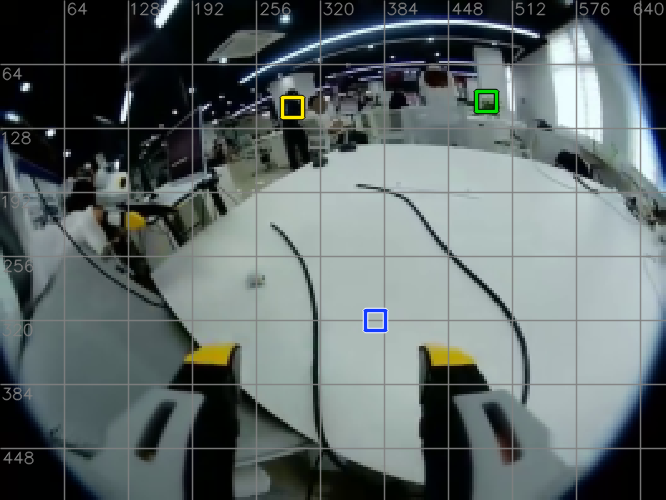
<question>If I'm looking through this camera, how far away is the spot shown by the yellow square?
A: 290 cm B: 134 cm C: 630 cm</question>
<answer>A: 290 cm</answer>
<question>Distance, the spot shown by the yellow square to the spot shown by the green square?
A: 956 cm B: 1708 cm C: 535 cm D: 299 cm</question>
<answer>D: 299 cm</answer>
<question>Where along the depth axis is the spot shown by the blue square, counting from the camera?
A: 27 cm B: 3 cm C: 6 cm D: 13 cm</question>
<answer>A: 27 cm</answer>
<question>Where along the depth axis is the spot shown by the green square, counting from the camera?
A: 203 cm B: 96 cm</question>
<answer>A: 203 cm</answer>
